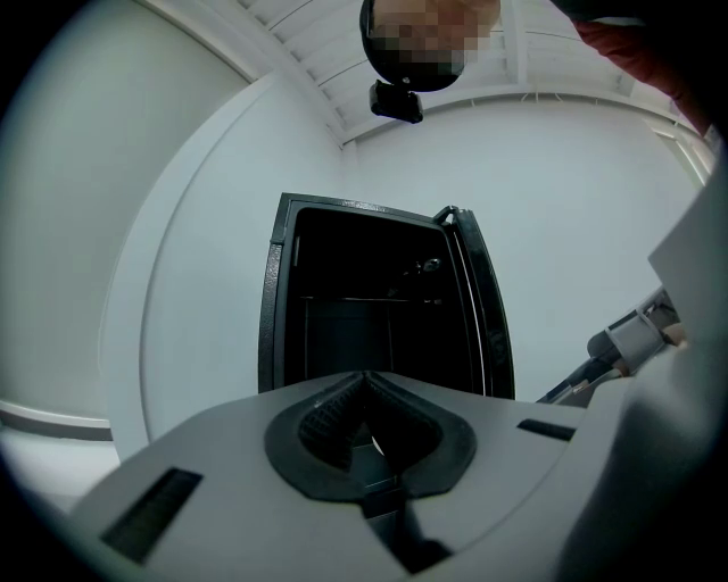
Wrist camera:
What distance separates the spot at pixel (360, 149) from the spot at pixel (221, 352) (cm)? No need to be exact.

193 cm

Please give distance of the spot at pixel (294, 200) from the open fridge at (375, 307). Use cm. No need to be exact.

44 cm

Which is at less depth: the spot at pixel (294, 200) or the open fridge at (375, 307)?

the spot at pixel (294, 200)

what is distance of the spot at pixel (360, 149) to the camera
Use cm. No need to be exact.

144 cm

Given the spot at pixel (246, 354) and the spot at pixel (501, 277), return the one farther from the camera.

the spot at pixel (501, 277)

